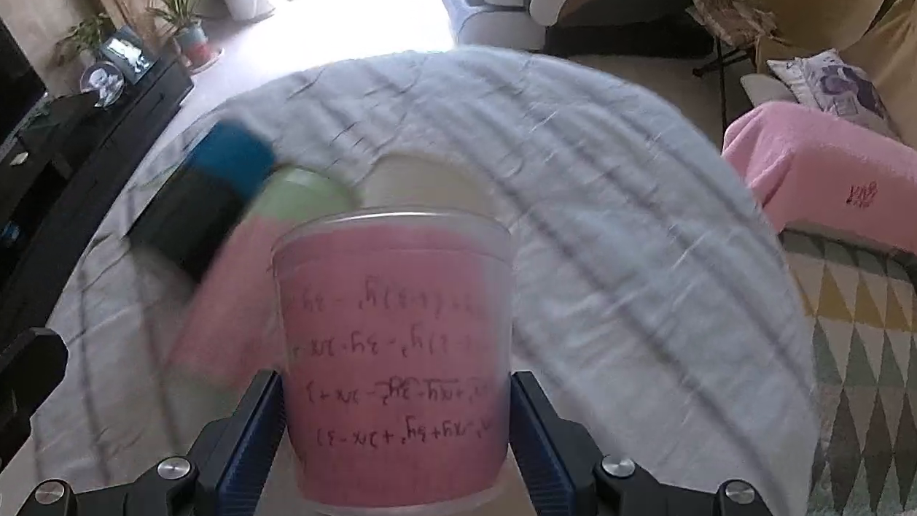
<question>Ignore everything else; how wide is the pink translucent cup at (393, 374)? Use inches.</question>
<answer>Something like 2.1in.</answer>
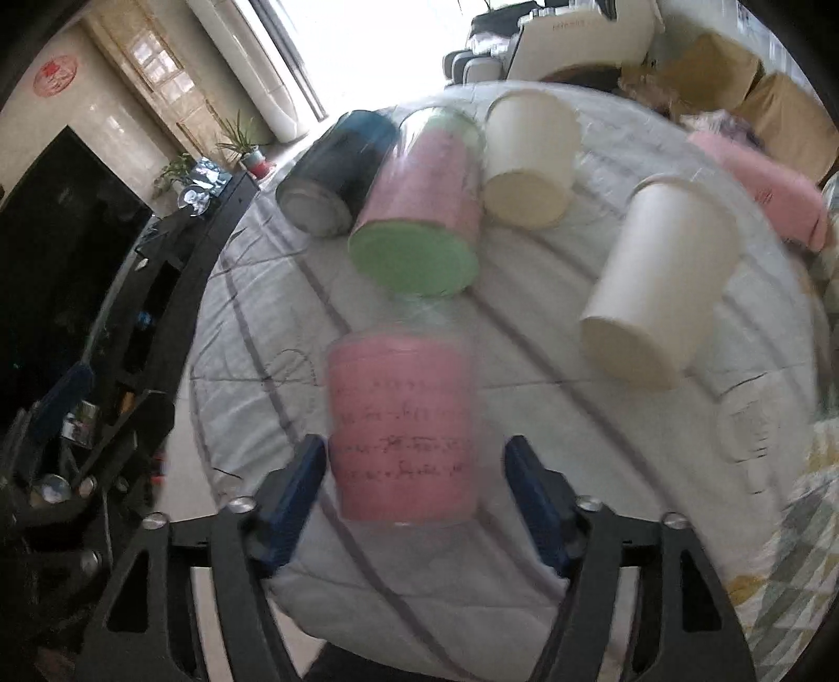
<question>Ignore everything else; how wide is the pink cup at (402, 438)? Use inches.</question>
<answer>Something like 1.9in.</answer>
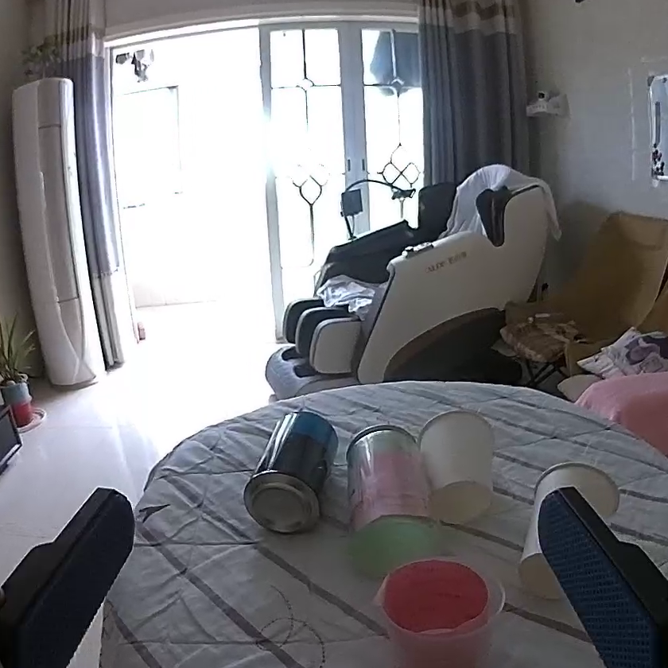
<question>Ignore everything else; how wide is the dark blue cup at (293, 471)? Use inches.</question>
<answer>Something like 2.3in.</answer>
